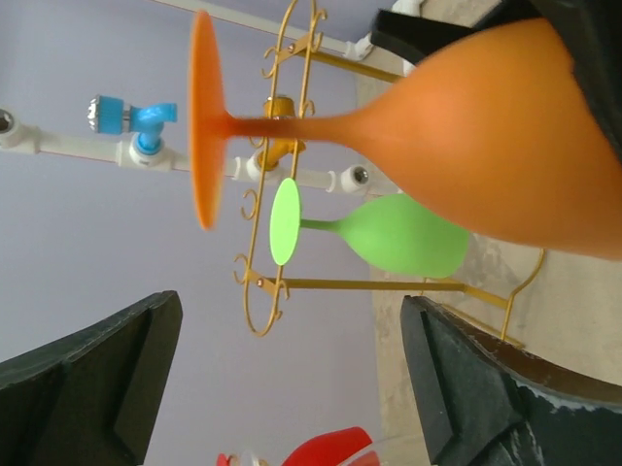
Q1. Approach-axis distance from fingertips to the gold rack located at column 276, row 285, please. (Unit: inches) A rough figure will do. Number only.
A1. 5

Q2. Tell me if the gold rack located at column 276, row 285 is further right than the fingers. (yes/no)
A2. No.

